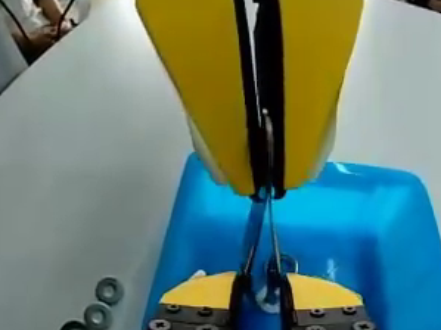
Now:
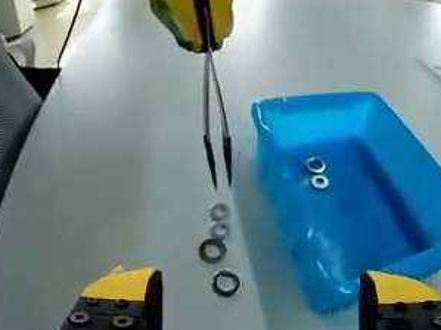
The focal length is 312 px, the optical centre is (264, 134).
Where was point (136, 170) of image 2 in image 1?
[58, 190]
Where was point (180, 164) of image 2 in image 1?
[107, 202]
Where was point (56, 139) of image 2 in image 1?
[12, 120]
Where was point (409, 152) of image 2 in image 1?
[436, 306]
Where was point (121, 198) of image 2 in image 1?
[27, 222]
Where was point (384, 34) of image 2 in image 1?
out of view
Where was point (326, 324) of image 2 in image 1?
out of view
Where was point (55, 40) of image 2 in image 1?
hidden
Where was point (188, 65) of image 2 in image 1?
hidden
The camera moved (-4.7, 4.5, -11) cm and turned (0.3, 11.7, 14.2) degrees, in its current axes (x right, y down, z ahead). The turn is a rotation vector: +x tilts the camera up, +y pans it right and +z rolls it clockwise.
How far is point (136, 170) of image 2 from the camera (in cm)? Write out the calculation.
In image 1: (58, 190)
Lens distortion: too large to triangulate
Depth ≈ 25.5 cm
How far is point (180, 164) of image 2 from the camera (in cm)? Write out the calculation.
In image 1: (107, 202)
Lens distortion: too large to triangulate
Depth ≈ 26.4 cm
